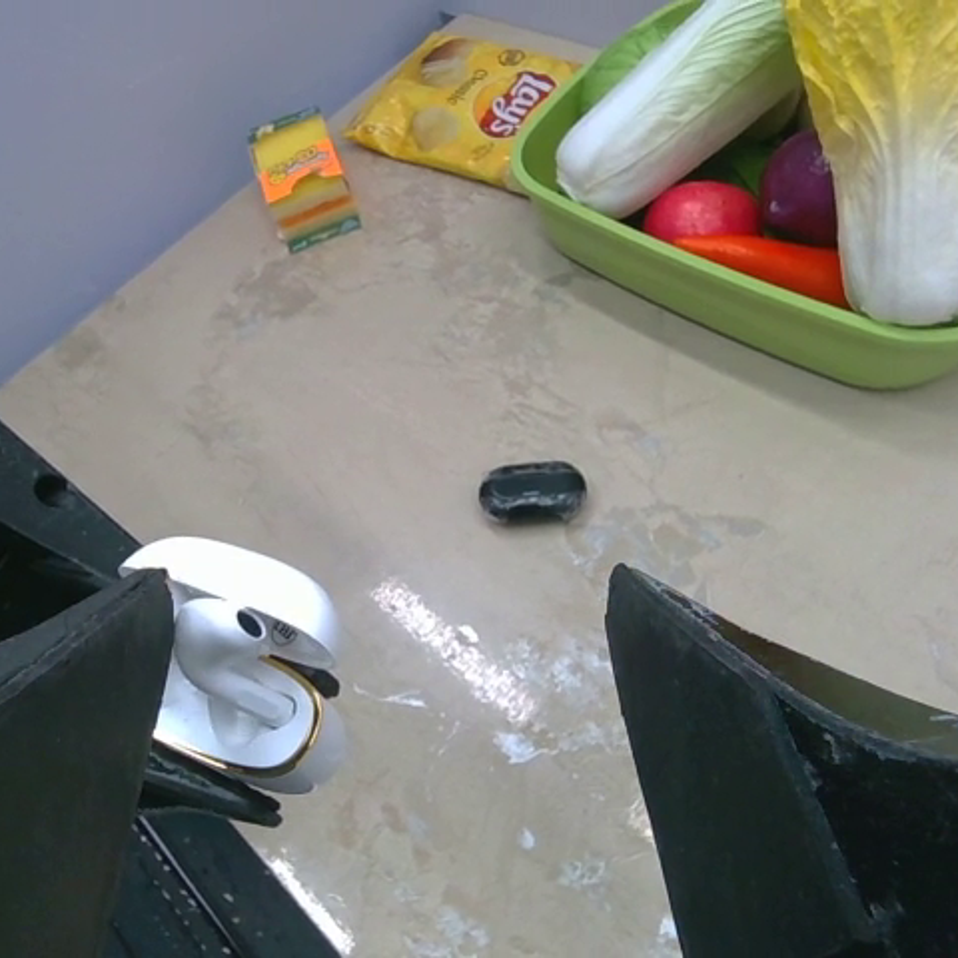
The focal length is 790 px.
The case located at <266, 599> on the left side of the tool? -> yes
